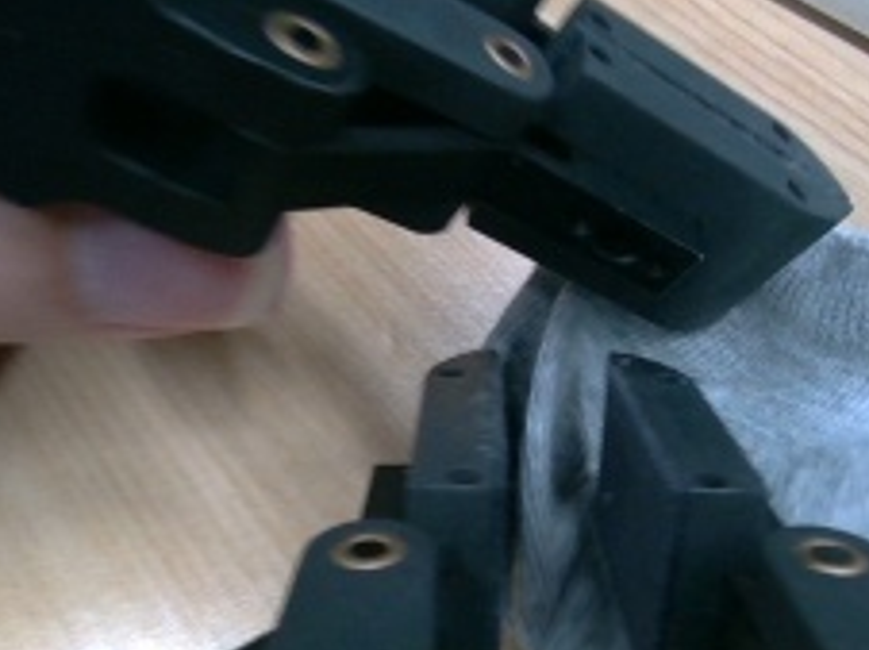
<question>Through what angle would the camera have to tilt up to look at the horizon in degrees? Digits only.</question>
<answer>55</answer>
